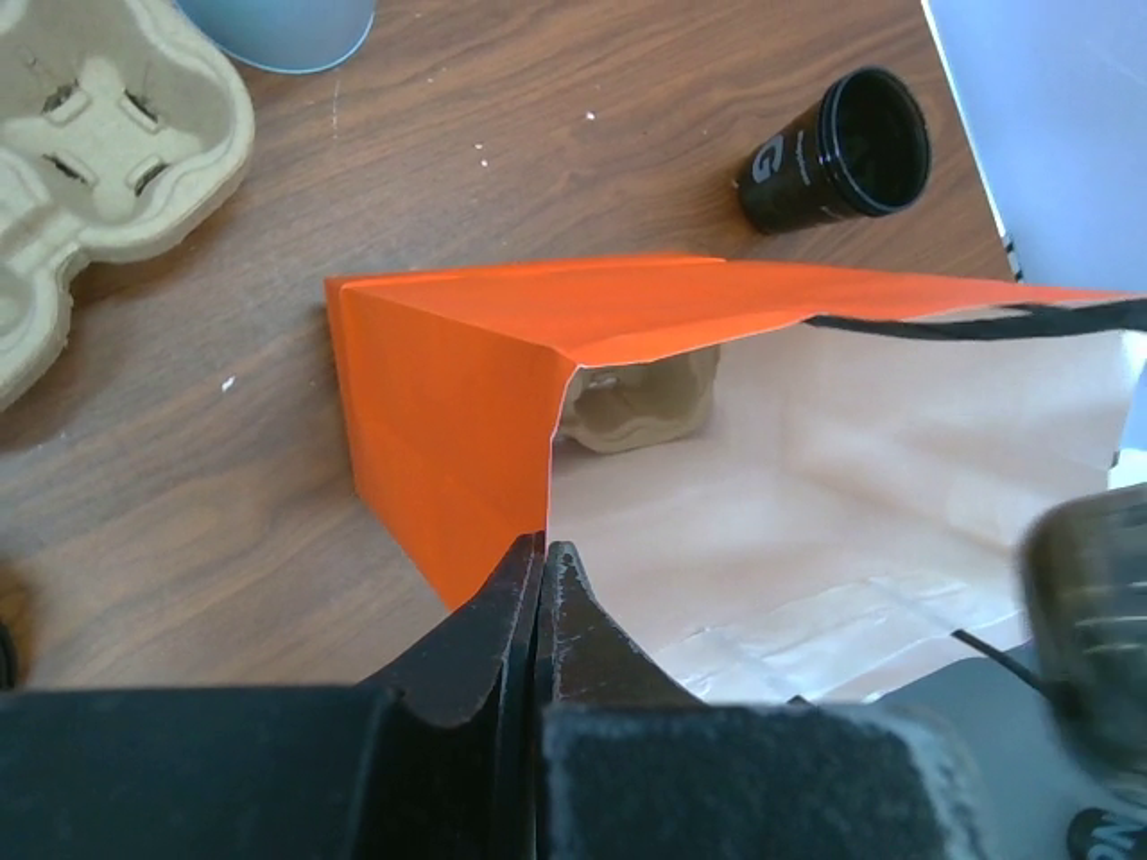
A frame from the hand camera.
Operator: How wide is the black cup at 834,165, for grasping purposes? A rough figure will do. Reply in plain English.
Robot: I'd estimate 0.08 m.
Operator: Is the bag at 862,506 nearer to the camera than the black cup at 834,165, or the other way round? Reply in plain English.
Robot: The bag, it seems.
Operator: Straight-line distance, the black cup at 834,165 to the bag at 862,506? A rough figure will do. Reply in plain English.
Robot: It comes to 0.22 m.
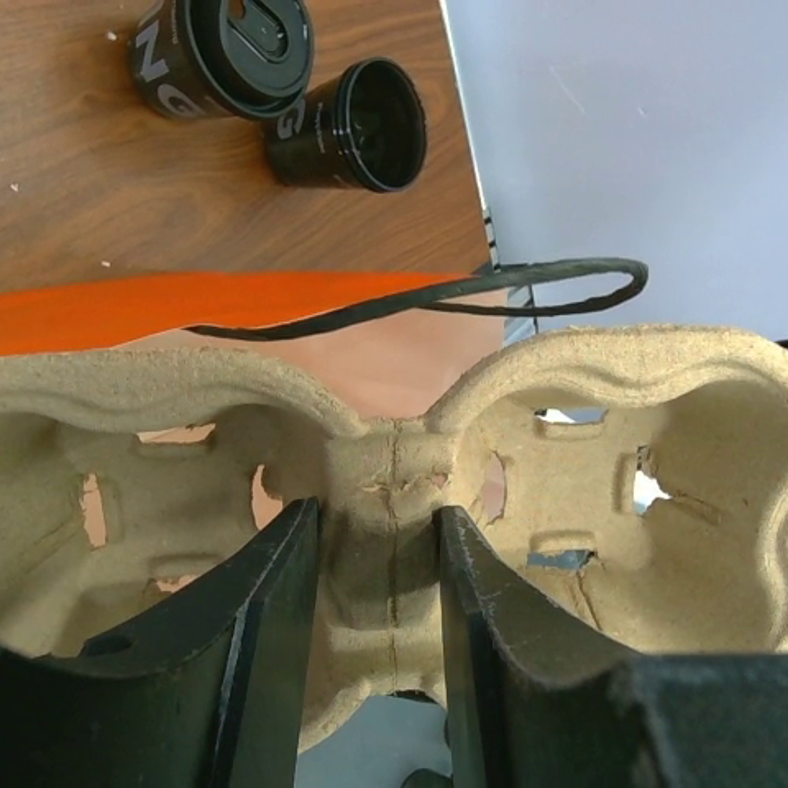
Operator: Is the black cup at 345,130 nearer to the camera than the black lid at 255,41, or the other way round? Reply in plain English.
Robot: The black lid, it seems.
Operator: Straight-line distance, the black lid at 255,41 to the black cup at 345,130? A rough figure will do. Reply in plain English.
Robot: It comes to 0.08 m.
